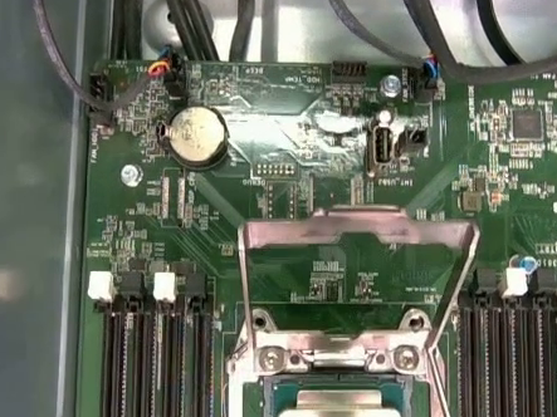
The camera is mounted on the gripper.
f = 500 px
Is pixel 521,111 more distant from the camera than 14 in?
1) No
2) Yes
1) No

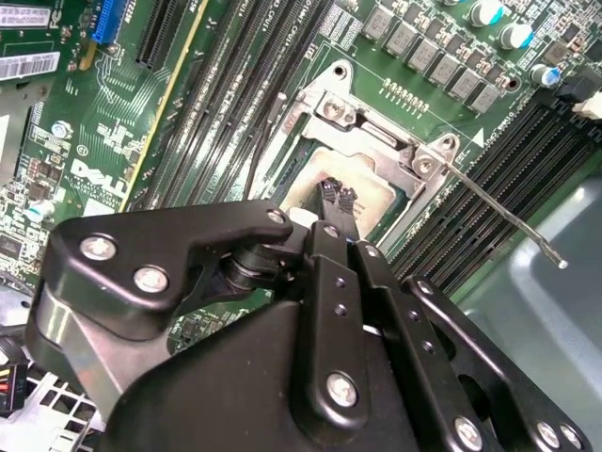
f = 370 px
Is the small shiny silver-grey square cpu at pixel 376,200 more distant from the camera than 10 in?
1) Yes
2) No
2) No

